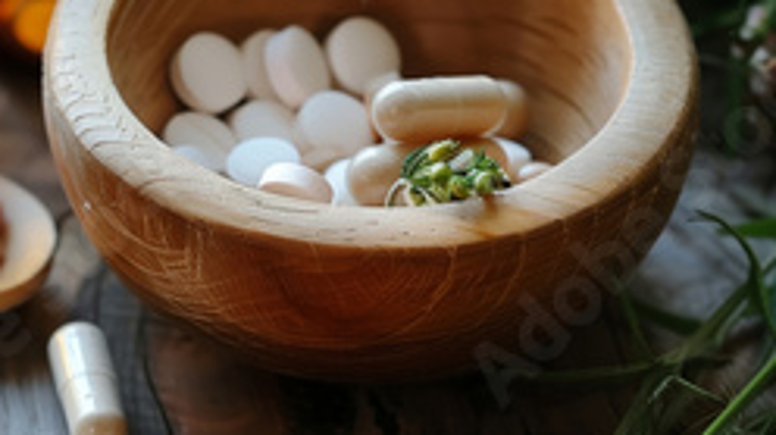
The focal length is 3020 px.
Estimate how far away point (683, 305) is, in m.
0.42
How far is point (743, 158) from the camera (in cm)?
44.4
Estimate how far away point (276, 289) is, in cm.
37.2
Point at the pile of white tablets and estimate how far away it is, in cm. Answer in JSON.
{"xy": [330, 111], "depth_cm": 42.0}
